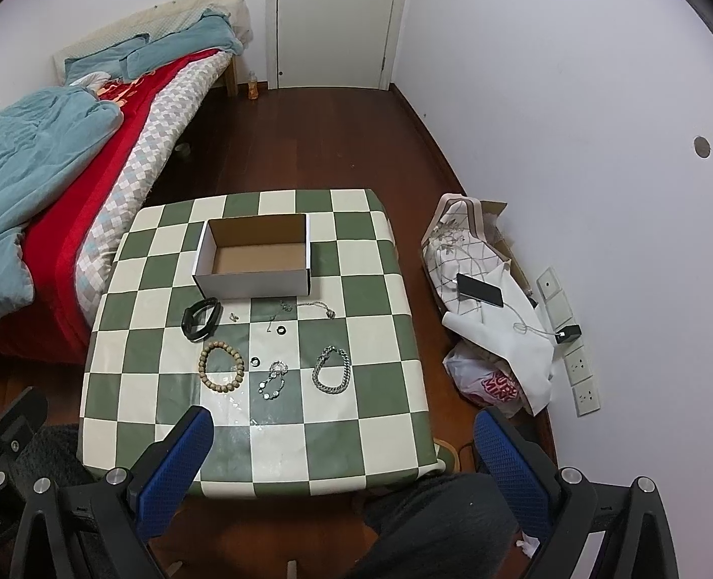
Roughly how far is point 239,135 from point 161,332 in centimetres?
156.0

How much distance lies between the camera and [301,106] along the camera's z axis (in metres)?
1.851

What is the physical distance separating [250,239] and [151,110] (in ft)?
2.870

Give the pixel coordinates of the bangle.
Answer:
(201, 319)

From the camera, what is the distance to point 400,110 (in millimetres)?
1975

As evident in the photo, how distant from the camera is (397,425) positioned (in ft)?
1.356

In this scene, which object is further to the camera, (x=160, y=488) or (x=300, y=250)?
(x=300, y=250)

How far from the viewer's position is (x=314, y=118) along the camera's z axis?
5.766 feet

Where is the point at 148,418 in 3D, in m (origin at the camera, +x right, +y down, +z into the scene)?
(-0.314, 0.187, 0.363)

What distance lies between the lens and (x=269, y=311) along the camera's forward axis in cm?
48.9

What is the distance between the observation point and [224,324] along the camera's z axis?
466 mm

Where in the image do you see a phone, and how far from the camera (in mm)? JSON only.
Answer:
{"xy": [480, 290], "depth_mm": 875}

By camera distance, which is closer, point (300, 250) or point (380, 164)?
point (300, 250)

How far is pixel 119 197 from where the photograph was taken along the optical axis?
1.986 feet

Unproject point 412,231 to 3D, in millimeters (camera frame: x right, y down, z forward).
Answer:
(232, -241, 1270)

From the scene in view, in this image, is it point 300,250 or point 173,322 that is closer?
point 173,322

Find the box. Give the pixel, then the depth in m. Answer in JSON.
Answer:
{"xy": [254, 282], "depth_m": 0.461}

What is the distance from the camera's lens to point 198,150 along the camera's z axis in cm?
148.6

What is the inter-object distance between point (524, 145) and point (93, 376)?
4.303 ft

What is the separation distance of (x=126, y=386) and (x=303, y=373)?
297 mm

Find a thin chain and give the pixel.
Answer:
(330,313)
